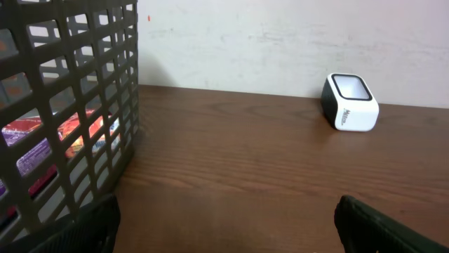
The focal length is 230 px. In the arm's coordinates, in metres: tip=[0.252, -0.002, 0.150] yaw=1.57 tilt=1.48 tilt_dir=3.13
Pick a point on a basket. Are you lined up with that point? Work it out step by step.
Basket: pixel (47, 95)
Where the gripper would land if it went straight down: below the picture
Error right in the picture ≈ -0.112 m
Error up in the picture ≈ 0.065 m
Picture right, in the arm's axes = (cos(yaw), sin(yaw)) = (cos(1.57), sin(1.57)) = (0.001, 1.000)
Picture up, in the arm's axes = (-sin(yaw), cos(yaw)) = (-1.000, 0.001)
Move = error right · picture right + error up · picture up = -0.112 · (0.001, 1.000) + 0.065 · (-1.000, 0.001) = (-0.065, -0.112) m
Target = tip + move = (0.252, -0.002) + (-0.065, -0.112) = (0.187, -0.114) m
Length of the move = √((-0.065)² + (-0.112)²) = 0.129 m
Lined up (within 0.02 m)? 0.129 ≥ 0.02, so no
